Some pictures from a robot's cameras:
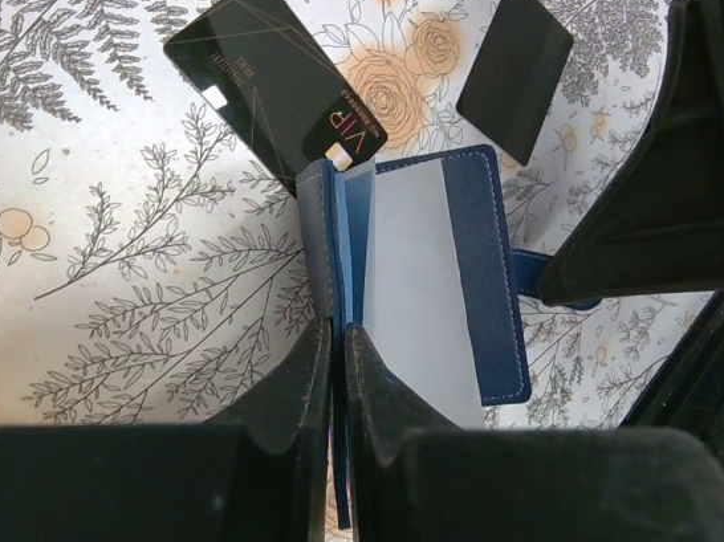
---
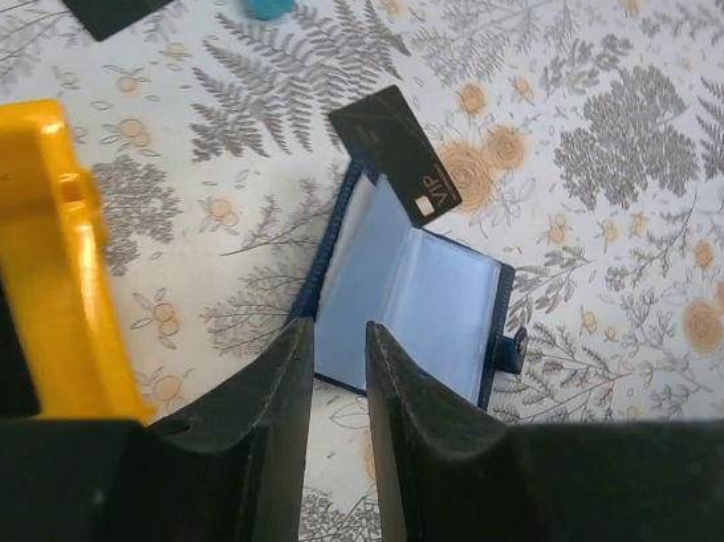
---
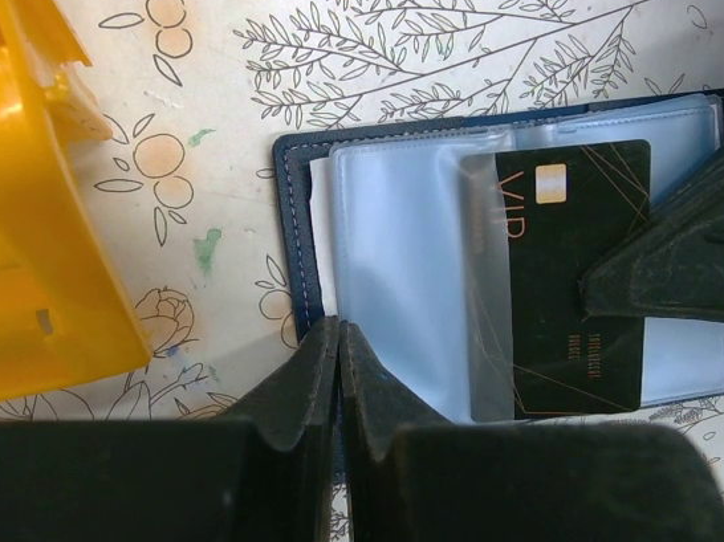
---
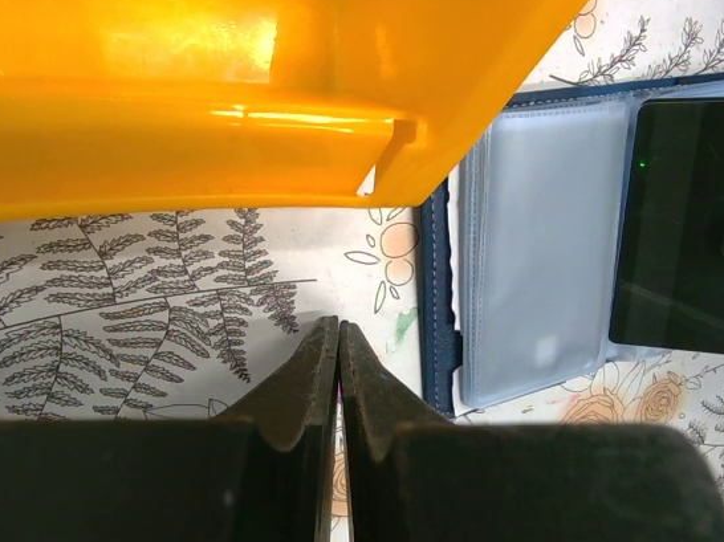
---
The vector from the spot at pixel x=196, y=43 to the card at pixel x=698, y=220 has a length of 16.2 centimetres.
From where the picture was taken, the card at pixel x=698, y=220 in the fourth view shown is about 17.2 centimetres away.
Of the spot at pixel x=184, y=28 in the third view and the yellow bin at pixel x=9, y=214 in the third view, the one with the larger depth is the spot at pixel x=184, y=28 in the third view.
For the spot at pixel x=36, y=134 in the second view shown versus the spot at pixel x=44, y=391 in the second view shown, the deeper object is the spot at pixel x=44, y=391 in the second view shown.
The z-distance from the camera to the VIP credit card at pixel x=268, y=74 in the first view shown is 20.4 centimetres.
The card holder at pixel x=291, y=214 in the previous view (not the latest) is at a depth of 14.4 centimetres.
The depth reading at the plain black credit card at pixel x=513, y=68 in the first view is 27.0 centimetres.
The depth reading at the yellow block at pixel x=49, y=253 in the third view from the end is 23.5 centimetres.
